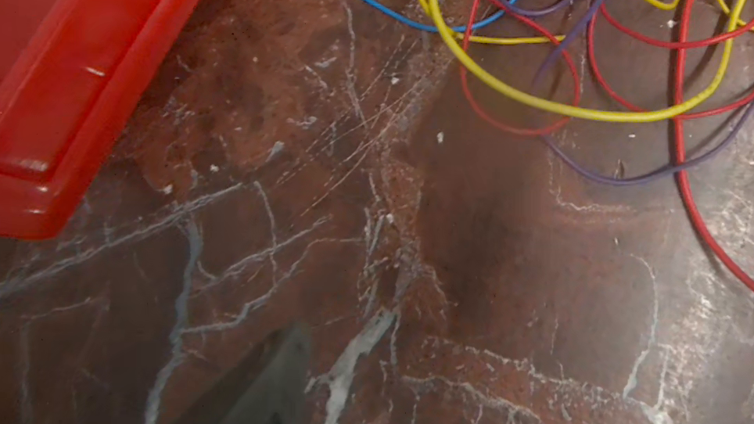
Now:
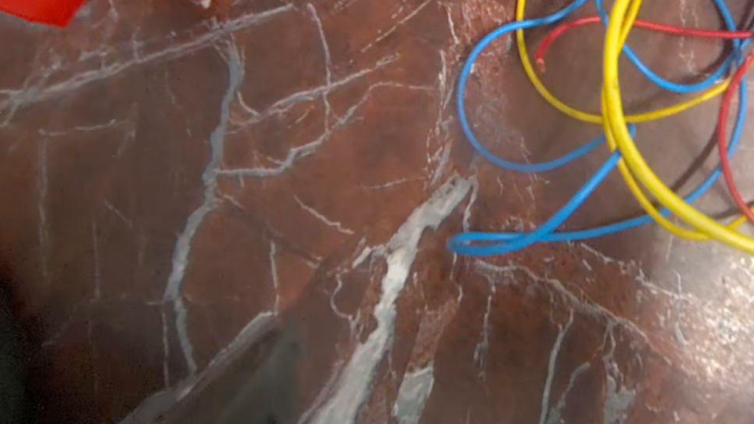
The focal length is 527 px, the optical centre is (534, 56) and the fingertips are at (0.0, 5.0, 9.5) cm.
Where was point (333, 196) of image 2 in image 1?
[282, 339]
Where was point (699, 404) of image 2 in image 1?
out of view
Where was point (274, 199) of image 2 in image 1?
[232, 348]
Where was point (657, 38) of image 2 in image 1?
[535, 181]
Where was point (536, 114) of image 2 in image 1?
[444, 251]
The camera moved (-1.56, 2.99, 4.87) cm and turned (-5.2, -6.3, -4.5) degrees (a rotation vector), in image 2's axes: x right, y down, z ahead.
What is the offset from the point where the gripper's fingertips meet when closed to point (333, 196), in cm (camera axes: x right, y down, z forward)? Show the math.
Same point in image 1: (282, 339)
Lens distortion: small, but non-square pixels can throw off triangulation
Estimated depth: about 14.0 cm
Right of the camera: about -5.4 cm
Down from the camera: about 3.5 cm
From the fingertips = (right, down, depth) - fingertips = (-5.4, 3.5, 14.0) - (0.0, 5.0, 9.5) = (-5.4, -1.5, 4.5) cm
Between the fingers? no
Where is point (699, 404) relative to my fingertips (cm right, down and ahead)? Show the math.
Same point in image 1: out of view, so can't triangulate
Estimated depth: about 13.5 cm
Right of the camera: about 4.2 cm
Down from the camera: about 8.3 cm
From the fingertips = (right, down, depth) - fingertips = (4.2, 8.3, 13.5) - (0.0, 5.0, 9.5) = (4.2, 3.3, 4.0) cm
Between the fingers? no
